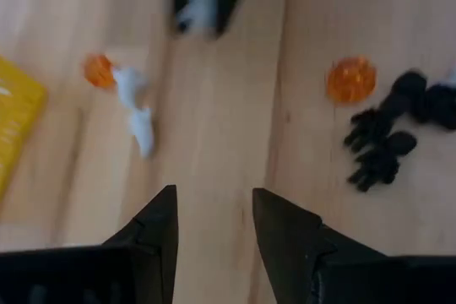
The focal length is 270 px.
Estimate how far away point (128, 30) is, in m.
0.21
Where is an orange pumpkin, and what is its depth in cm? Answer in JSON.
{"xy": [98, 66], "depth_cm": 19.5}
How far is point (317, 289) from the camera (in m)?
0.06
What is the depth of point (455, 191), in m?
0.13
